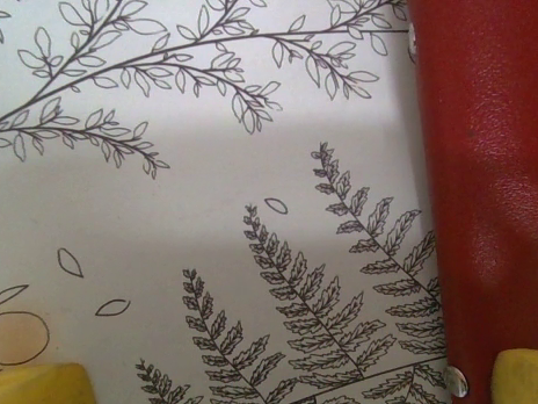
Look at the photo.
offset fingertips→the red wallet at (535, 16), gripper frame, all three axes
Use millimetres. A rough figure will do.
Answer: 44 right, then 66 up, then 22 forward
